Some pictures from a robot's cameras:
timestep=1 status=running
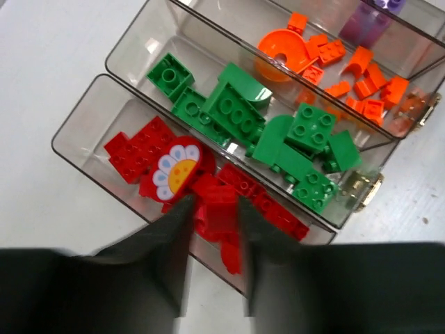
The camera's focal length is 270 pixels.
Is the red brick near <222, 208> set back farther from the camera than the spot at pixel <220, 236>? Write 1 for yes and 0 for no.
0
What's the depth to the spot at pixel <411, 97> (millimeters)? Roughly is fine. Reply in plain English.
In this image, the depth of the spot at pixel <411, 97> is roughly 226 mm.
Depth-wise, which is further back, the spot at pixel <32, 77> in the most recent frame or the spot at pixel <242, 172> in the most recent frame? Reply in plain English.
Checking the spot at pixel <32, 77> in the most recent frame against the spot at pixel <242, 172> in the most recent frame, the farther from the camera turns out to be the spot at pixel <32, 77> in the most recent frame.
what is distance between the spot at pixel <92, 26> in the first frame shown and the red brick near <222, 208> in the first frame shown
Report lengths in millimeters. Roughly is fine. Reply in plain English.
The actual distance between the spot at pixel <92, 26> in the first frame shown and the red brick near <222, 208> in the first frame shown is close to 267 mm.
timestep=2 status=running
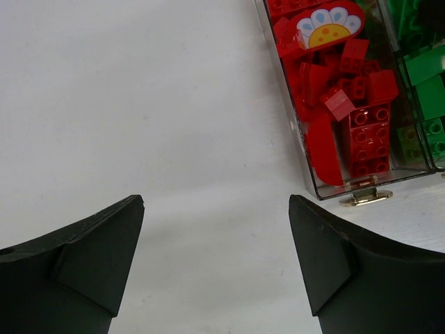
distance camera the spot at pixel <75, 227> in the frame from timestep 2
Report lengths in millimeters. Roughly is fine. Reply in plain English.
The z-distance from the camera to the spot at pixel <75, 227> in the frame from timestep 2 is 98 mm.
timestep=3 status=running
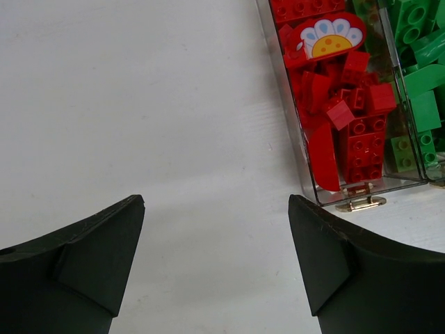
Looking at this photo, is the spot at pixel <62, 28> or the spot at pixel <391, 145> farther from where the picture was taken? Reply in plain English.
Between the spot at pixel <391, 145> and the spot at pixel <62, 28>, the one that lies farther from the camera is the spot at pixel <62, 28>.
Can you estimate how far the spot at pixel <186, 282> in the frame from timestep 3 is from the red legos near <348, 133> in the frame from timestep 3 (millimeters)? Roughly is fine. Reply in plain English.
Measured point to point, the red legos near <348, 133> in the frame from timestep 3 and the spot at pixel <186, 282> in the frame from timestep 3 are 213 mm apart.
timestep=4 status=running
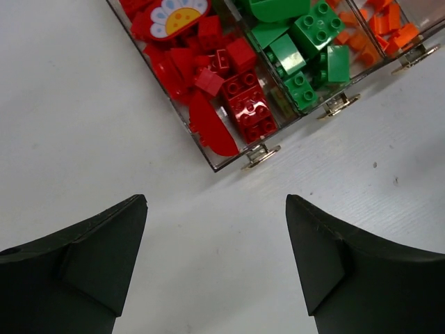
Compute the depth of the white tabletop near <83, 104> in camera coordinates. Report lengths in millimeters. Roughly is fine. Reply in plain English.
From where the picture was taken, the white tabletop near <83, 104> is about 266 mm away.
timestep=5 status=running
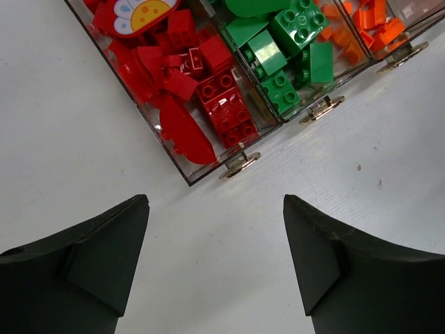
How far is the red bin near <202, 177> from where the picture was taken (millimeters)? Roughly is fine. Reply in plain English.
The scene depth at the red bin near <202, 177> is 204 mm.
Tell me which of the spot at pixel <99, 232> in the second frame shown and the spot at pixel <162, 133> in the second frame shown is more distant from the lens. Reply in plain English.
Depth comparison of the spot at pixel <99, 232> in the second frame shown and the spot at pixel <162, 133> in the second frame shown: the farther is the spot at pixel <162, 133> in the second frame shown.
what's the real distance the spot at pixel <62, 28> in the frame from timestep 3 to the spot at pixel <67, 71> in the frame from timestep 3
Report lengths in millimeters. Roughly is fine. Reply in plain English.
Taking depth into account, the spot at pixel <62, 28> in the frame from timestep 3 and the spot at pixel <67, 71> in the frame from timestep 3 are 46 mm apart.
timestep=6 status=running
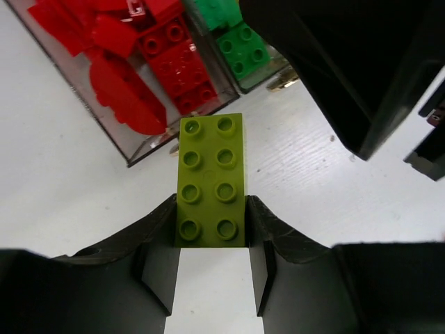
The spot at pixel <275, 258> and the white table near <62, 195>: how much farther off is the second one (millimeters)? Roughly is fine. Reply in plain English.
In this image, the white table near <62, 195> is behind the spot at pixel <275, 258> by roughly 161 mm.
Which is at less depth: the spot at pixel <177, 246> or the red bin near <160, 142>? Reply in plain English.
Comparing the spot at pixel <177, 246> with the red bin near <160, 142>, the nearer to the camera is the spot at pixel <177, 246>.
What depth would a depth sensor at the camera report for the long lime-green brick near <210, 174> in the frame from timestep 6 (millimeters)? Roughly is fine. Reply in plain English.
The depth of the long lime-green brick near <210, 174> in the frame from timestep 6 is 125 mm.
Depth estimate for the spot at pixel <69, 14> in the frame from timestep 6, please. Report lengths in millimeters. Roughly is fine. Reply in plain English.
The camera sees the spot at pixel <69, 14> in the frame from timestep 6 at a depth of 158 mm.
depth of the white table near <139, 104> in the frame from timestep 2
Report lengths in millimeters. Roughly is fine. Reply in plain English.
Relative to the camera, the white table near <139, 104> in the frame from timestep 2 sits at a depth of 288 mm.
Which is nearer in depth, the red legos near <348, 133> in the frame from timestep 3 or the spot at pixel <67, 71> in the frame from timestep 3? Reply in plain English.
Between the spot at pixel <67, 71> in the frame from timestep 3 and the red legos near <348, 133> in the frame from timestep 3, the nearer to the camera turns out to be the red legos near <348, 133> in the frame from timestep 3.
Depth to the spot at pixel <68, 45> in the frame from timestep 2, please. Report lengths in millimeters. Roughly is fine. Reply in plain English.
Looking through the camera, the spot at pixel <68, 45> in the frame from timestep 2 is about 302 mm away.
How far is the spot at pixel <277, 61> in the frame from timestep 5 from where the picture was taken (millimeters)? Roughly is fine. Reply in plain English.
The spot at pixel <277, 61> in the frame from timestep 5 lies at roughly 215 mm from the camera.
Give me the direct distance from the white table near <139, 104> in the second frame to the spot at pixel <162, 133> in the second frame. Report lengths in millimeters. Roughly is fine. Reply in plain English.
The estimated distance from the spot at pixel <162, 133> in the second frame to the white table near <139, 104> in the second frame is 40 mm.
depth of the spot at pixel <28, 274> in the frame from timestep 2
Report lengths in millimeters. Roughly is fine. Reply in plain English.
From where the picture was taken, the spot at pixel <28, 274> in the frame from timestep 2 is about 65 mm away.
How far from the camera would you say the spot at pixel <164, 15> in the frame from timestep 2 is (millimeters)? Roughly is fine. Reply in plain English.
The spot at pixel <164, 15> in the frame from timestep 2 has a depth from the camera of 282 mm.
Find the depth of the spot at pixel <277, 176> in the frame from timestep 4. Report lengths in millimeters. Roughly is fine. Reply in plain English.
The range from the camera to the spot at pixel <277, 176> in the frame from timestep 4 is 271 mm.
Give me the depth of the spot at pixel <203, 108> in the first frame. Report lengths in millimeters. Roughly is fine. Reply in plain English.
The distance from the camera to the spot at pixel <203, 108> in the first frame is 218 mm.
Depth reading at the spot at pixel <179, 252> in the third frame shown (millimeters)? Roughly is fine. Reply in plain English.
The range from the camera to the spot at pixel <179, 252> in the third frame shown is 283 mm.
